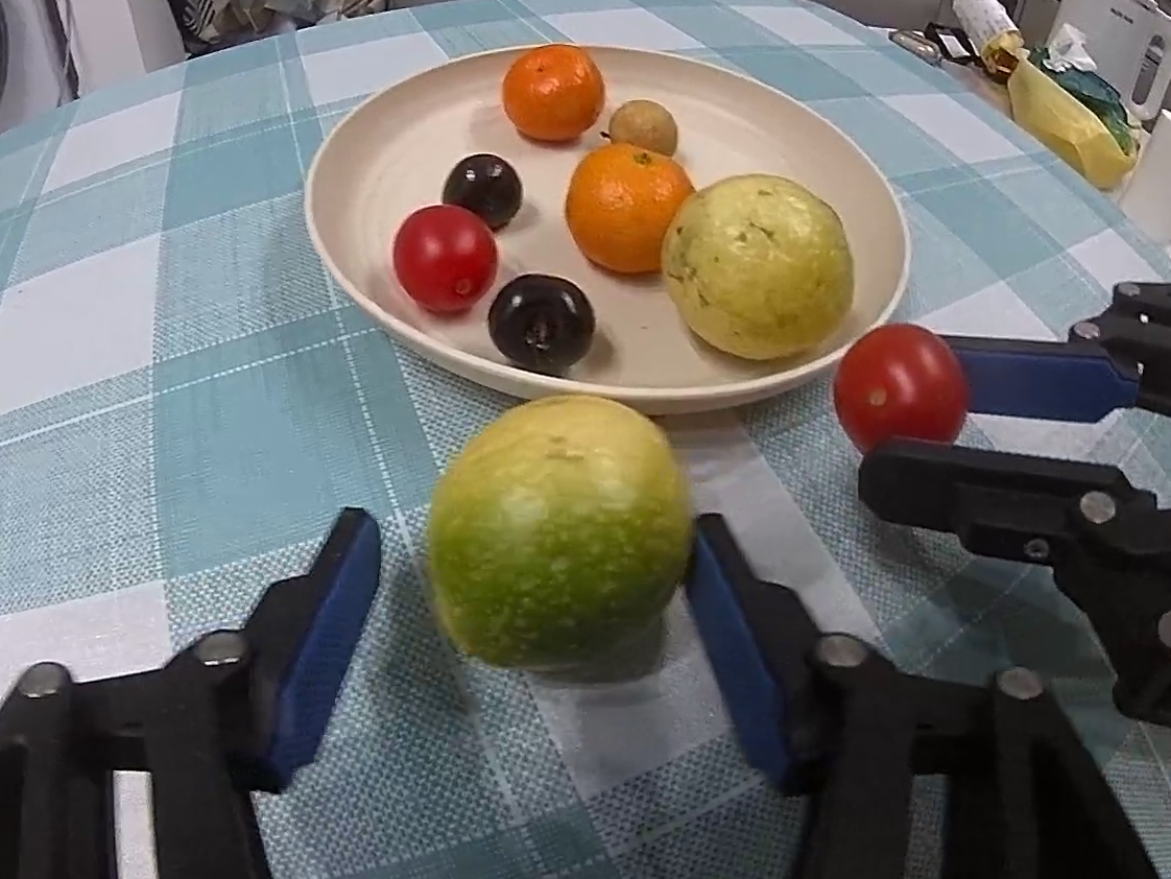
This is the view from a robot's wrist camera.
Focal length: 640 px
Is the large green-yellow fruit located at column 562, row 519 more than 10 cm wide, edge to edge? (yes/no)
no
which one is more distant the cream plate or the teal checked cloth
The cream plate is more distant.
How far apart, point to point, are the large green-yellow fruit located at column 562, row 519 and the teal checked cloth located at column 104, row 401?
Somewhere around 15.0 cm.
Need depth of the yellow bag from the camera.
It's 45.2 cm away.
